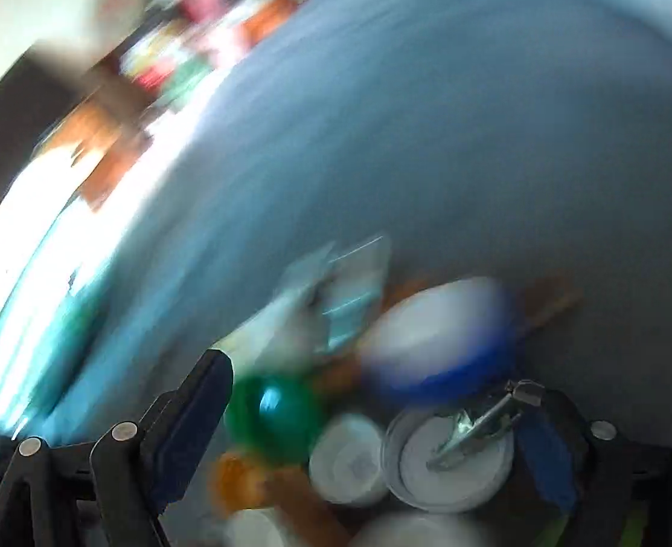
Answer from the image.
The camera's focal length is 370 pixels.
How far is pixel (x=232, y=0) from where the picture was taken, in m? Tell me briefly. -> The distance from the camera to pixel (x=232, y=0) is 1.382m.
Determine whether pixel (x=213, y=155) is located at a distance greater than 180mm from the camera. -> yes
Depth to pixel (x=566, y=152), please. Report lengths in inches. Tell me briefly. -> Along the camera's viewing axis, pixel (x=566, y=152) is 5.5in out.
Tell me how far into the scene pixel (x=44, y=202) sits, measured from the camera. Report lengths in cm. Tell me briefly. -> Pixel (x=44, y=202) lies at roughly 98.2cm from the camera.
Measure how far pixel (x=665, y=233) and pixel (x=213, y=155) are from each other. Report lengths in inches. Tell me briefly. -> The vector from pixel (x=665, y=233) to pixel (x=213, y=155) has a length of 17.5in.
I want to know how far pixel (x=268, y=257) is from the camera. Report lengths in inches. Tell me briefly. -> Looking through the camera, pixel (x=268, y=257) is about 8.9in away.
